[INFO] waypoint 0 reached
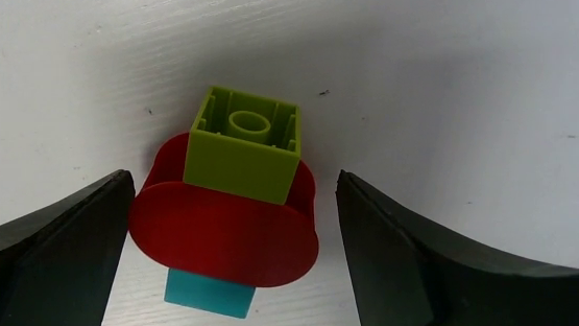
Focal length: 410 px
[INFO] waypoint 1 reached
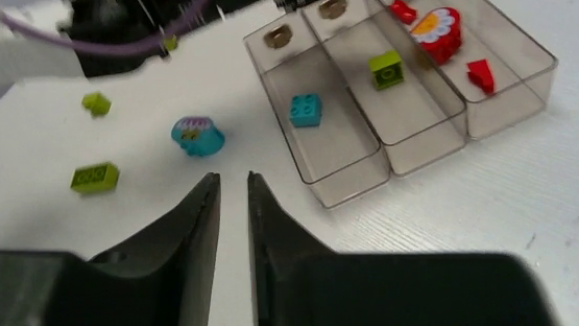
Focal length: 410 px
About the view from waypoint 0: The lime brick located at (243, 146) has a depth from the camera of 114mm.
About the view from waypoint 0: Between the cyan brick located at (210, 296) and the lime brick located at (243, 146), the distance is 65mm.
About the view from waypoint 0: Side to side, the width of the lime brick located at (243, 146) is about 31mm.
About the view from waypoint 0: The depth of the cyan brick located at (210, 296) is 147mm.
